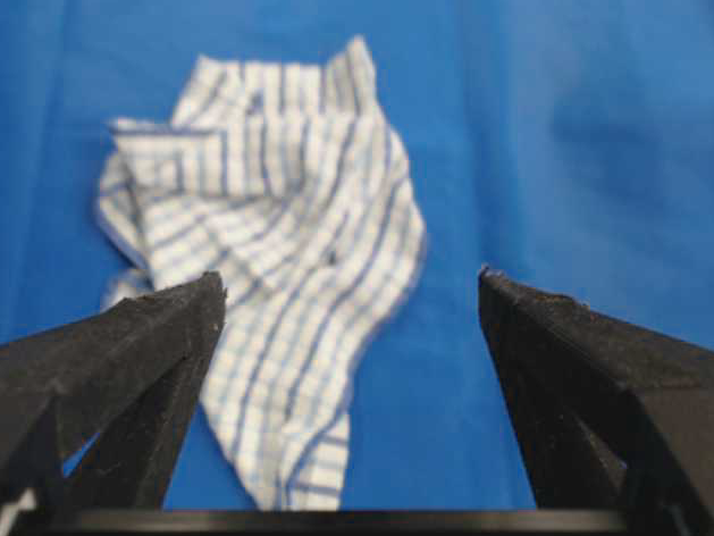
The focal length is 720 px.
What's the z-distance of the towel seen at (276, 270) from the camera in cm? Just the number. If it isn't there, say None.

43.4

